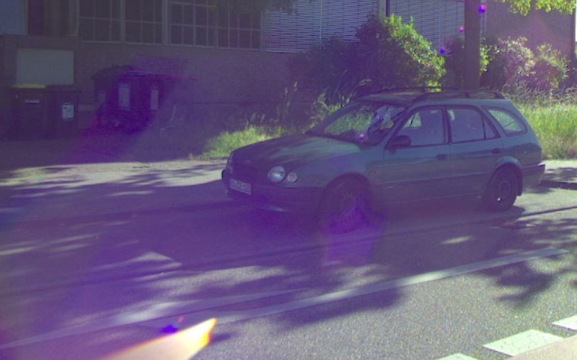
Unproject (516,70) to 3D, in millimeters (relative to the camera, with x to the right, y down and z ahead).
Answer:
(7864, -3565, 24561)

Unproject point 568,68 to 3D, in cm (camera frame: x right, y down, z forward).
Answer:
(1200, -453, 3030)

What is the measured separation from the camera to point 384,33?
752 inches

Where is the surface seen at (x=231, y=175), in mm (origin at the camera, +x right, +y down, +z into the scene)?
(-597, -54, 8304)

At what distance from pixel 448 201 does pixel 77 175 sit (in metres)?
4.93

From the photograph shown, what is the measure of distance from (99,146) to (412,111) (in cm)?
682

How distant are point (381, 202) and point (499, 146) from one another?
193 cm

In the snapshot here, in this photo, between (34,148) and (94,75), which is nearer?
(34,148)

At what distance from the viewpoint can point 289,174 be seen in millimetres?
7600

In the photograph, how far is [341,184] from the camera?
7.67m

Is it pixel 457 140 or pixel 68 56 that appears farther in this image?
pixel 68 56

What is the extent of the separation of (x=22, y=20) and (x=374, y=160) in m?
14.1

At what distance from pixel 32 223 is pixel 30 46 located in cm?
865

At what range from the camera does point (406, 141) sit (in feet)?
30.6

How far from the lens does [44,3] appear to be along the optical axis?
63.6 ft

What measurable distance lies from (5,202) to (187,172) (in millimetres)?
2792

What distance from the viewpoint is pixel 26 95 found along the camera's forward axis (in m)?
15.0

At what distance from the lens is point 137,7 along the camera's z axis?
25.4 meters

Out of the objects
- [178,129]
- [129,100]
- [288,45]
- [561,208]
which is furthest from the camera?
[288,45]

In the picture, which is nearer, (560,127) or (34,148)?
(34,148)

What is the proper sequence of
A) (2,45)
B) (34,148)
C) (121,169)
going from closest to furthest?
(121,169), (34,148), (2,45)

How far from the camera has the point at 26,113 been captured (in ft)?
49.6

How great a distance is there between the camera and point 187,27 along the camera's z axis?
24.7 metres
